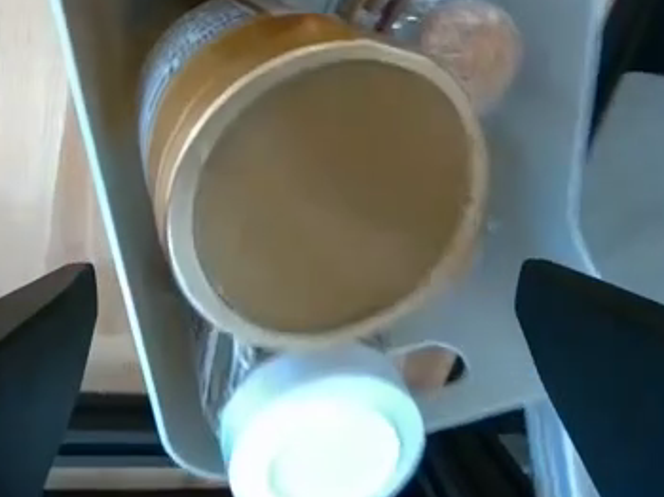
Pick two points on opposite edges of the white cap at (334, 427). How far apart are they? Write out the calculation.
Actual size: about 4.4 cm
Edges: (219, 427), (422, 427)
Size in pixels = 422 - 219 = 203 px
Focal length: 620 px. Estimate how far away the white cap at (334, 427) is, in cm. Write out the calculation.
Distance = focal length * actual size / size in pixels = 620 * 4.4 / 203 = 13.4 cm
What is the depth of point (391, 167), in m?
0.118
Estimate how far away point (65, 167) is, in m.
0.210
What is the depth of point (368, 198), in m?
0.119
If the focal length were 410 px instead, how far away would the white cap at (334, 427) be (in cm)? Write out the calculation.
Distance = focal length * actual size / size in pixels = 410 * 4.4 / 203 = 8.9 cm
